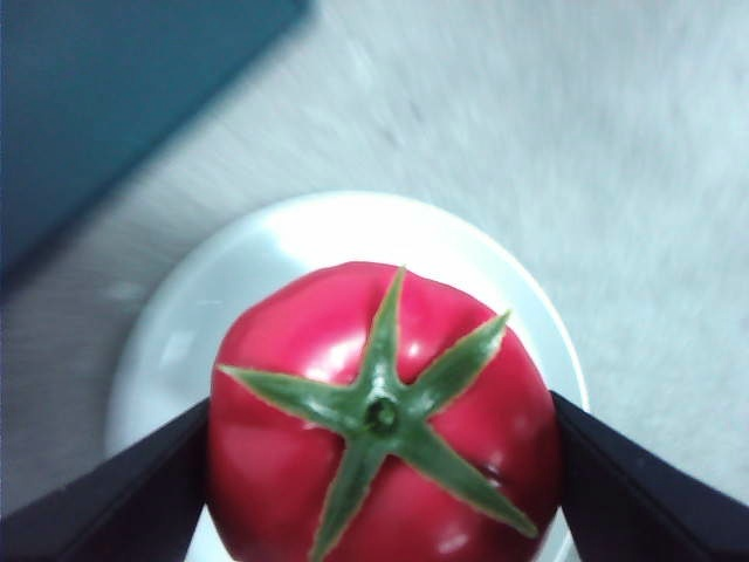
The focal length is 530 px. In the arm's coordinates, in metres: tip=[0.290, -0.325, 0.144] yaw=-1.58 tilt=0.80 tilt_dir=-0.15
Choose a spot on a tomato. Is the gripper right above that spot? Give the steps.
Tomato: pixel (380, 423)
Spot straight below the gripper: (387, 409)
Error right in the image ~ -0.004 m
Error up in the image ~ -0.006 m
Image right, in the arm's axes = (cos(yaw), sin(yaw)) = (cos(-1.58), sin(-1.58)) = (-0.009, -1.000)
Image up, in the arm's axes = (-sin(yaw), cos(yaw)) = (1.000, -0.009)
Move = error right * image right + error up * image up = -0.004 * (-0.009, -1.000) + (-0.006) * (1.000, -0.009) = (-0.006, 0.004) m
New position = tip + move = (0.290, -0.325) + (-0.006, 0.004) = (0.284, -0.321) m
Length of the move = sqrt((-0.006)**2 + 0.004**2) = 0.007 m
Lined up (within 0.02 m)? 0.007 < 0.02, so yes
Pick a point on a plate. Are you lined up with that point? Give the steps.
Plate: pixel (189, 305)
Spot straight below the gripper: (387, 409)
Error right in the image ~ -0.069 m
Error up in the image ~ 0.059 m
Image right, in the arm's axes = (cos(yaw), sin(yaw)) = (cos(-1.58), sin(-1.58)) = (-0.009, -1.000)
Image up, in the arm's axes = (-sin(yaw), cos(yaw)) = (1.000, -0.009)
Move = error right * image right + error up * image up = -0.069 * (-0.009, -1.000) + 0.059 * (1.000, -0.009) = (0.060, 0.068) m
New position = tip + move = (0.290, -0.325) + (0.060, 0.068) = (0.350, -0.257) m
Length of the move = sqrt(0.060**2 + 0.068**2) = 0.091 m
Lined up (within 0.02 m)? 0.091 >= 0.02, so no
